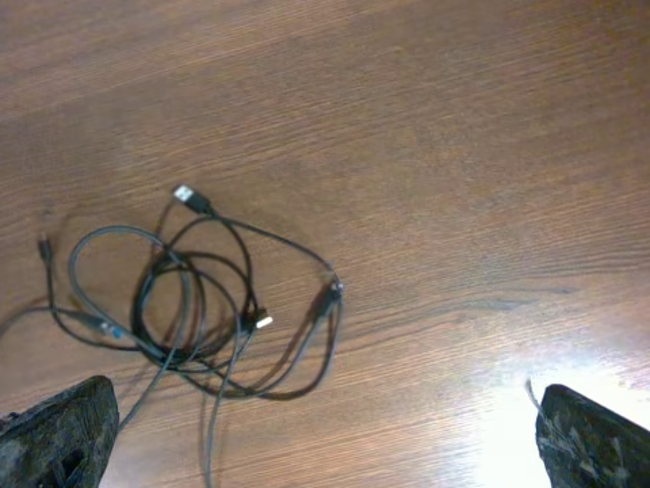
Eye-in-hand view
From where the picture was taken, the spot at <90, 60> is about 39.1 centimetres away.
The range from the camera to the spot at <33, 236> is 38.5 centimetres.
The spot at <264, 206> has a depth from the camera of 37.6 centimetres.
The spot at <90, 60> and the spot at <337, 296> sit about 30.3 centimetres from each other.
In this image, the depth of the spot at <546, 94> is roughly 37.0 centimetres.
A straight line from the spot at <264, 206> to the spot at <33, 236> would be 20.6 centimetres long.
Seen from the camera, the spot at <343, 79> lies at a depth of 37.9 centimetres.
